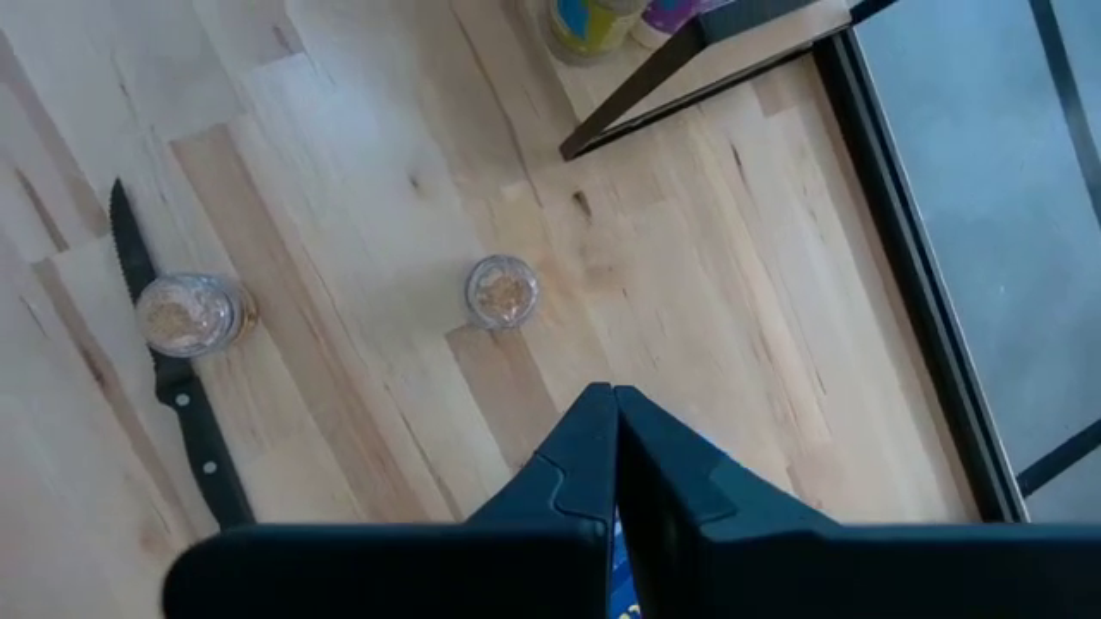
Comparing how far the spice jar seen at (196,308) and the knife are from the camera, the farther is the knife.
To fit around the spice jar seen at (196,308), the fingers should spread 3.8 cm.
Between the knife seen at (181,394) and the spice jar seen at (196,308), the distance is 7.3 cm.
